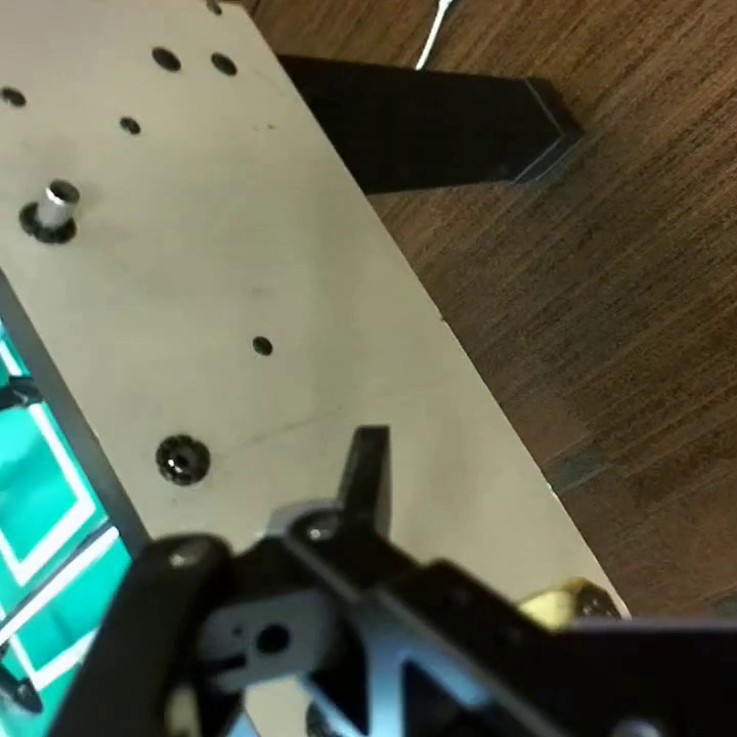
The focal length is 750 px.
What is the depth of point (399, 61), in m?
1.17
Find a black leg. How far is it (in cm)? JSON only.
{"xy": [442, 123], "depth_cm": 81.7}
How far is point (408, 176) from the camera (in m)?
0.79
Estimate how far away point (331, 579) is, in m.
0.10
